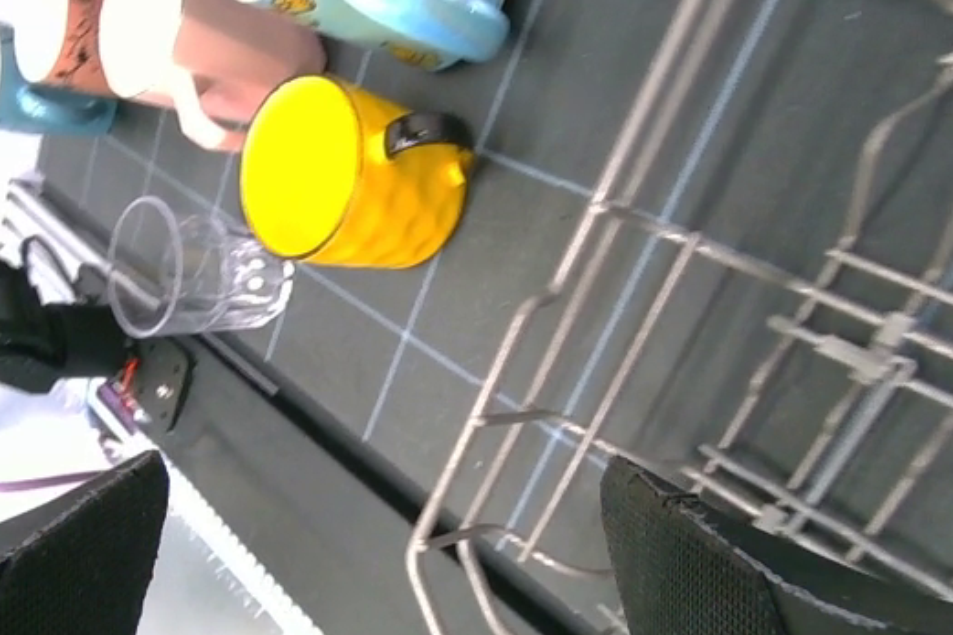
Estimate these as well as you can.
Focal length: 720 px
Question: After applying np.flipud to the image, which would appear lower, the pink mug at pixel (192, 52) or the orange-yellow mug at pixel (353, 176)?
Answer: the pink mug

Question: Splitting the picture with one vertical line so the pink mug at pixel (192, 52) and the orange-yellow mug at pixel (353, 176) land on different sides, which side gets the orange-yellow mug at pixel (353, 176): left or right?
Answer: right

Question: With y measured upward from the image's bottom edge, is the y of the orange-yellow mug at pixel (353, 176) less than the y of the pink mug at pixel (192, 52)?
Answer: yes

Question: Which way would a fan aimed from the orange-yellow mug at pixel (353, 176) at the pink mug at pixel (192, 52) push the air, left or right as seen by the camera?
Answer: left

